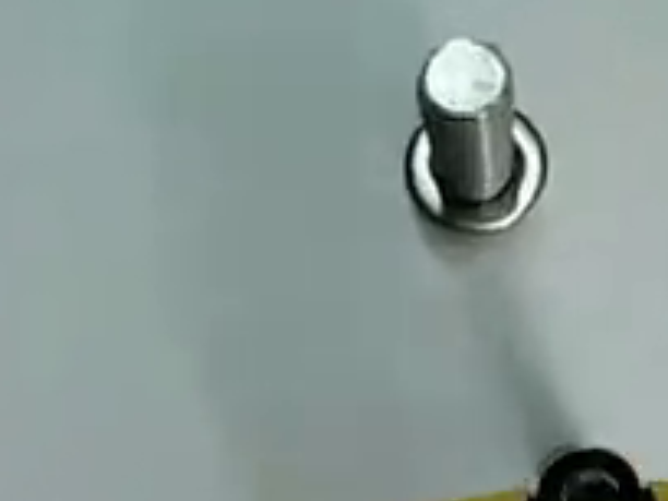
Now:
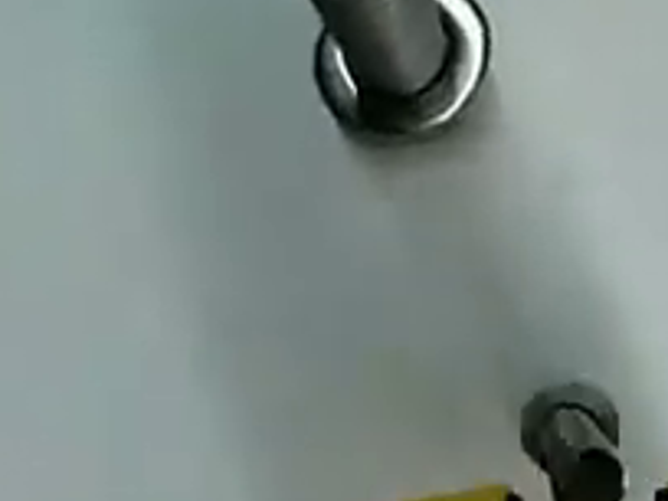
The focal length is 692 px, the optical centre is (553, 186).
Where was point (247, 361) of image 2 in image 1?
[329, 413]
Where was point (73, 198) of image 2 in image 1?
[165, 264]
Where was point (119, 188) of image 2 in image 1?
[211, 259]
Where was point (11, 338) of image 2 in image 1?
[98, 383]
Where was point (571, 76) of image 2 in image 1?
[604, 190]
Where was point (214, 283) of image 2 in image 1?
[301, 346]
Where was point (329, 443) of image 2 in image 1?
[398, 481]
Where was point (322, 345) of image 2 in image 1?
[395, 401]
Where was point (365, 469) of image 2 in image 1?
out of view
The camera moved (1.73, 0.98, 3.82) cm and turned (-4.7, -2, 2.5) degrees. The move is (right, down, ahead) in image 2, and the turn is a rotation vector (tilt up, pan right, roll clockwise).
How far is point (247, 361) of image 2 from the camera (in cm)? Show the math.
Match in image 1: (329, 413)
Lens distortion: too large to triangulate
Depth ≈ 14.4 cm
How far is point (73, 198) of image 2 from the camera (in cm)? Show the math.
Match in image 1: (165, 264)
Lens distortion: too large to triangulate
Depth ≈ 15.0 cm
